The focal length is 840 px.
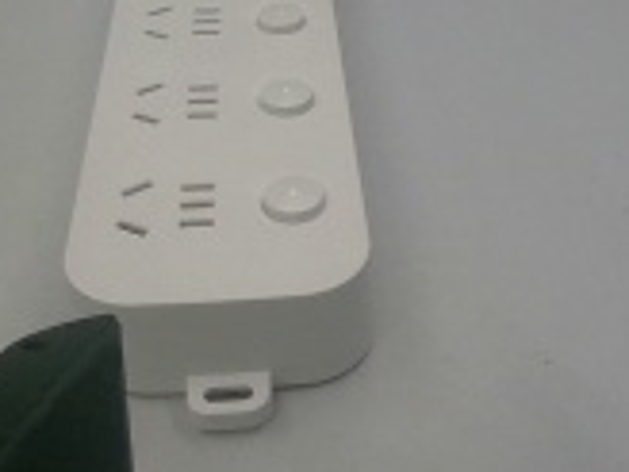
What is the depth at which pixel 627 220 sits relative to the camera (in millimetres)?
242

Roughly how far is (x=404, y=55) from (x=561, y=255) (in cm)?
10.9

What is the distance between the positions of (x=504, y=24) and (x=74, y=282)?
0.692 ft

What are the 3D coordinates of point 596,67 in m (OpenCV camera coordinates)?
(0.103, -0.061, 0.304)

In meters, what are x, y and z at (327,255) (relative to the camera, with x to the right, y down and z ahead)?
(0.003, 0.004, 0.183)

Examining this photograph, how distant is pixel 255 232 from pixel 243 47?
79 mm

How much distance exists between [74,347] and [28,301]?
13.8cm

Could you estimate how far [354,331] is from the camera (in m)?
0.189

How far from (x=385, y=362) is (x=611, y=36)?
0.186m

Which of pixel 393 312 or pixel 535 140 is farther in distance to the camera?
pixel 535 140

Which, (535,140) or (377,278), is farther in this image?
(535,140)

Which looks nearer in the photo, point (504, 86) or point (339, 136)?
point (339, 136)

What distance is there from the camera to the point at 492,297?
0.218 metres

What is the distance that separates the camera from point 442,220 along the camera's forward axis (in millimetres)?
240

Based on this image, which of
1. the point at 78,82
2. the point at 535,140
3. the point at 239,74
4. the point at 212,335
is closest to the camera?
the point at 212,335

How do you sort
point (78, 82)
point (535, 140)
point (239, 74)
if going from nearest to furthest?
1. point (239, 74)
2. point (535, 140)
3. point (78, 82)

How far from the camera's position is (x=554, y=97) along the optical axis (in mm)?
288

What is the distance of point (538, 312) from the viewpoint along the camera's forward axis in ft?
0.701

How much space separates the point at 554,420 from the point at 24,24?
0.239m

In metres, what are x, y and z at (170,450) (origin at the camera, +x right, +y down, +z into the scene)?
(-0.031, 0.048, 0.182)

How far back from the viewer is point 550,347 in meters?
0.205

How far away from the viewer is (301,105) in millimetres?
223

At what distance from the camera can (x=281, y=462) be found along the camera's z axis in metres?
0.180
